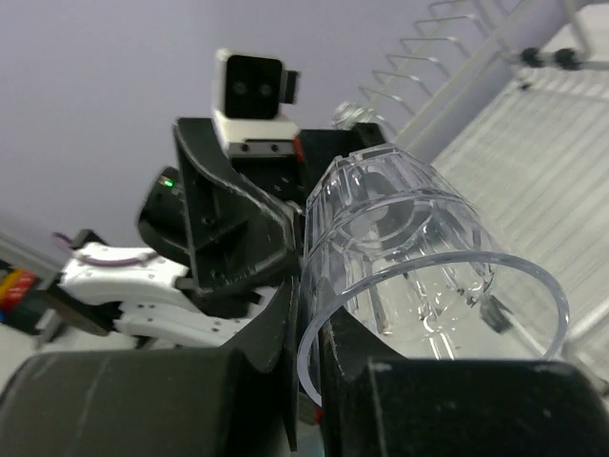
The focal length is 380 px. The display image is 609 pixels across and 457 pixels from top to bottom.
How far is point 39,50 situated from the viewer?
565 millimetres

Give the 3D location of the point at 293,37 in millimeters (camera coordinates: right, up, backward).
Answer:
(-31, 326, -617)

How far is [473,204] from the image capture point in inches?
22.81

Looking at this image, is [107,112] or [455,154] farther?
[455,154]

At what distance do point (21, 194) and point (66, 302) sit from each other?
345 mm

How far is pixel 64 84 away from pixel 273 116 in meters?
0.518

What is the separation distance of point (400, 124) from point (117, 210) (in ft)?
1.832

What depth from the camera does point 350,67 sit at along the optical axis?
65.5cm

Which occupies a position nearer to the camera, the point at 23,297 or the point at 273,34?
the point at 273,34

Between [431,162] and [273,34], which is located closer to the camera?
[273,34]

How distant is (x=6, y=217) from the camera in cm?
66.0

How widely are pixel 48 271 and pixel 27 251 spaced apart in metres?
0.051

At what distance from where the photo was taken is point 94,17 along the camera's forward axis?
559mm

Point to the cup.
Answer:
(428, 257)

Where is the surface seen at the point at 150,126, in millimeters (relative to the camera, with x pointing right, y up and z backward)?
(-278, 187, -641)

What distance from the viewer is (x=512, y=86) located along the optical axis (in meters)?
0.663

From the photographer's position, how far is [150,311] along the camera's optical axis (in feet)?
1.582

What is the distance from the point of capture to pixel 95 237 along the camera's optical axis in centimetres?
45.0
